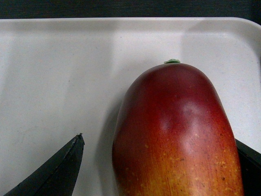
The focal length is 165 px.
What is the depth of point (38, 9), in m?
0.15
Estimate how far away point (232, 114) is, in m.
0.11
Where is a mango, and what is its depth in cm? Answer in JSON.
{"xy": [177, 135], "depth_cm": 6.6}
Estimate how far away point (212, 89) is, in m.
0.08
